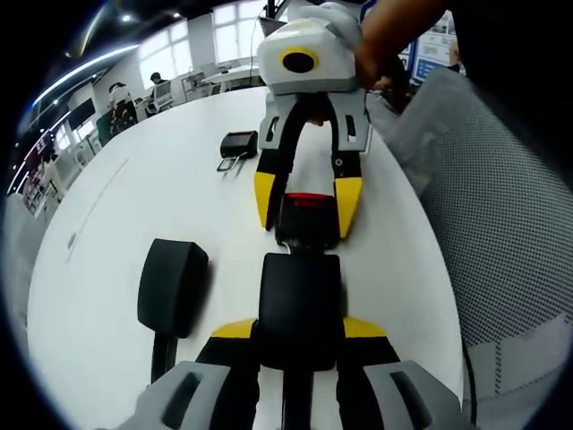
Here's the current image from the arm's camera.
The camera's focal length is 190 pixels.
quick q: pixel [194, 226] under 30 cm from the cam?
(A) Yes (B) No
A

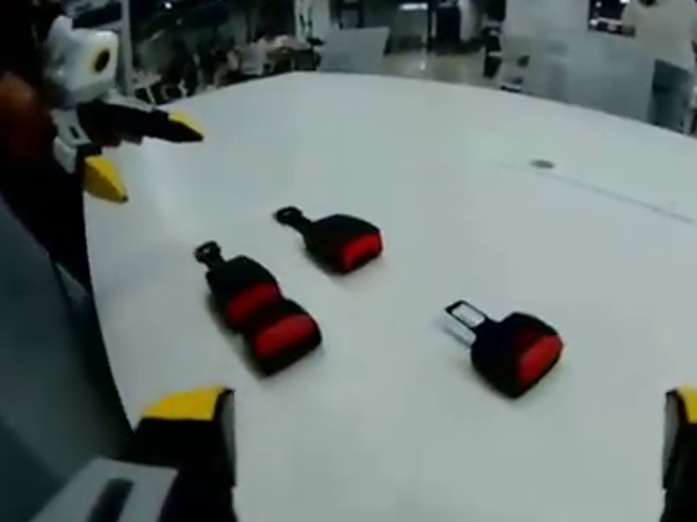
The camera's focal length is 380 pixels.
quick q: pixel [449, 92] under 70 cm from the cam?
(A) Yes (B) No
B

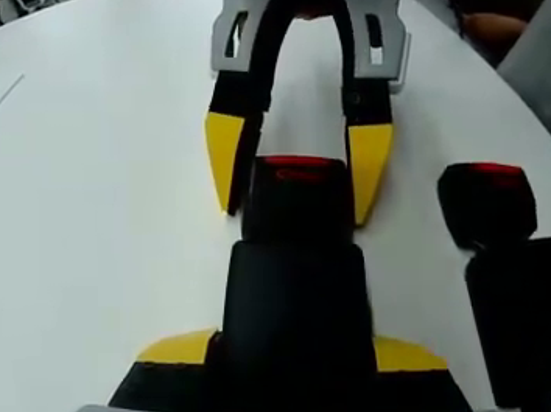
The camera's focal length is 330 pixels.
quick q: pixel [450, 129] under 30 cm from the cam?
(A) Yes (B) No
A

